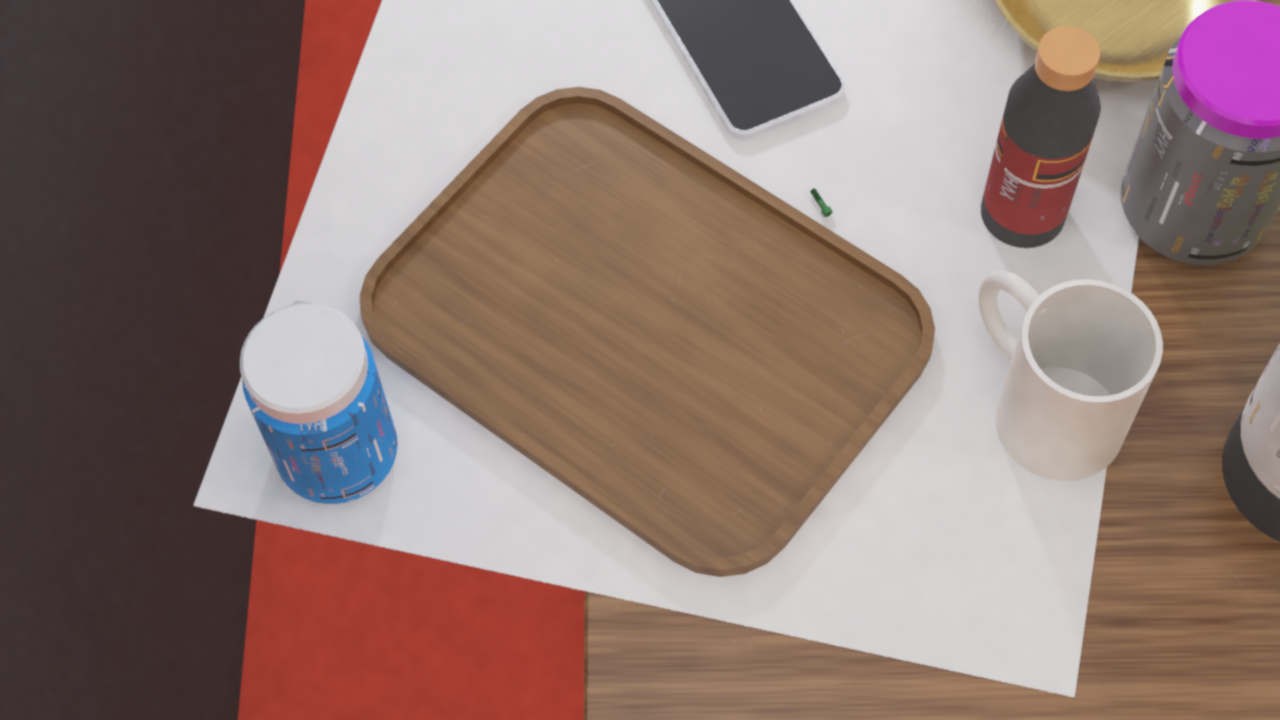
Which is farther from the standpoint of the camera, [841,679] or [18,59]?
[18,59]

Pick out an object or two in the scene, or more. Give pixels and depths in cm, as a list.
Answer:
- jar (319, 403): 92.1 cm

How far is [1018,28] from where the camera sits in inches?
43.40

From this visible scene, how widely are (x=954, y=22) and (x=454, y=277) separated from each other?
1.109 feet

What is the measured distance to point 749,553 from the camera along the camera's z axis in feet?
3.239

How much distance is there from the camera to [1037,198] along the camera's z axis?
1.034 meters

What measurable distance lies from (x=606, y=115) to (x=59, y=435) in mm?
435

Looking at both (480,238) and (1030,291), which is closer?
(1030,291)

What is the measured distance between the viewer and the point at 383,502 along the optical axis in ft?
3.334

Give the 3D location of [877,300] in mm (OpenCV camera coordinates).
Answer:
(130, -33, 1063)

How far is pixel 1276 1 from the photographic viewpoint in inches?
45.51

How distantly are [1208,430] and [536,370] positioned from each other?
35.9cm

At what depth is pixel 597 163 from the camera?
1.108 meters

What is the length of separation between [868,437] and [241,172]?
38.19 inches

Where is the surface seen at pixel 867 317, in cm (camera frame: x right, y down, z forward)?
(12.4, -2.3, 105.8)

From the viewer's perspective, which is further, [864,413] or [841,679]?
[864,413]

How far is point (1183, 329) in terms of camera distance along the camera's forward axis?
1054 mm

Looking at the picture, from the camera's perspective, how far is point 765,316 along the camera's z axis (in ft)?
3.476
